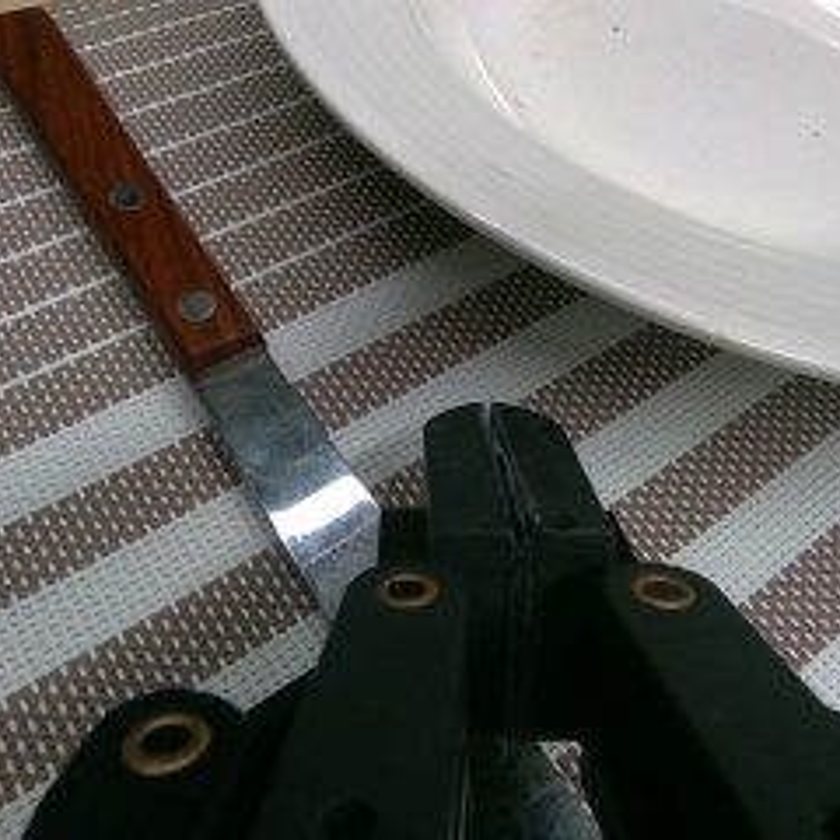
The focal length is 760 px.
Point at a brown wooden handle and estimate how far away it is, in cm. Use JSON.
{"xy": [138, 222], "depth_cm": 12.6}
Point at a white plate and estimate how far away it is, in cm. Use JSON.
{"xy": [834, 180], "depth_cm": 15.1}
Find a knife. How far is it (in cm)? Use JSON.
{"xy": [313, 498], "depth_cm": 11.0}
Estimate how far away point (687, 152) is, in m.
0.152
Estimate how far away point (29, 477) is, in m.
0.110
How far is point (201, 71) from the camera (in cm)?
16.1
